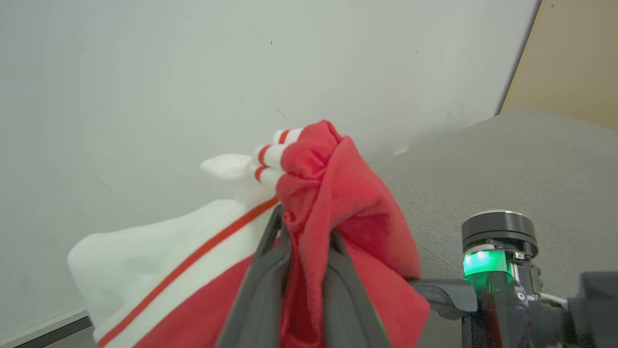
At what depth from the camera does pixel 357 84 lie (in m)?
0.866

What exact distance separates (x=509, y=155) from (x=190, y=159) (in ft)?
2.556

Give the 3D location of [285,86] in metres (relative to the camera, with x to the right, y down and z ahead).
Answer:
(-0.061, -0.220, 0.715)

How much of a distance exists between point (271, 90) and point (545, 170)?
2.180ft

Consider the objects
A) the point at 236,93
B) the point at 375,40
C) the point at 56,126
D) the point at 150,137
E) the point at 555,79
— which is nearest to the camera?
the point at 56,126

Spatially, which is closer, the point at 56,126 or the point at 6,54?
the point at 6,54

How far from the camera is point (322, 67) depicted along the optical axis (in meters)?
0.760

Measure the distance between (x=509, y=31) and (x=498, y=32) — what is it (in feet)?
0.316

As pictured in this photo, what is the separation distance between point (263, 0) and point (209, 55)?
0.165m

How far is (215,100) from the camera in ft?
2.031

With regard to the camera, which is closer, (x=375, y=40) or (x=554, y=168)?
(x=554, y=168)

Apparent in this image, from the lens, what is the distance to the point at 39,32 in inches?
15.79

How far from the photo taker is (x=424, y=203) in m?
0.559

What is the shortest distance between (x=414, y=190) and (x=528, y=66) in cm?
105.4

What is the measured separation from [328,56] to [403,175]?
1.219ft

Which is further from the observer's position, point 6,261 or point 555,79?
point 555,79

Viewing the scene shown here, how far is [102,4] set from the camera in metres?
0.439

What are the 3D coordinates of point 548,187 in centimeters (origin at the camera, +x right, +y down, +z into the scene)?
(50.1, 2.8, 59.3)

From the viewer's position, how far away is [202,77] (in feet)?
1.912

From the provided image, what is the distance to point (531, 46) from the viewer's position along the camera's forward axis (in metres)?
1.183

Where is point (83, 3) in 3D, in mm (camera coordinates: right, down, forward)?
(-359, -274, 423)

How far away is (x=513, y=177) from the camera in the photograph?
0.629 meters

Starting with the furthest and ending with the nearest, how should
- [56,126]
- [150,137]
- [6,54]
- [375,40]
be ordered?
[375,40]
[150,137]
[56,126]
[6,54]
